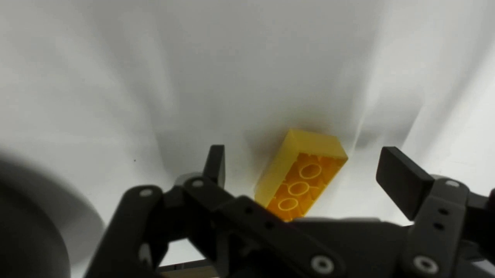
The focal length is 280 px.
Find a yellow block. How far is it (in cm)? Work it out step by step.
Pixel: (299, 177)
Edges: (275, 155), (324, 189)
Span in the image = sqrt((324 - 275)^2 + (189 - 155)^2) = 60 px
Real span ≈ 3.7 cm
Depth = focal length * real span / span in the image = 280 * 3.7 / 60 = 17.3 cm
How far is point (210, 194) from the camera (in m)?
0.107
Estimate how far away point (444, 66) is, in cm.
14.9
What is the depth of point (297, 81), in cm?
14.4
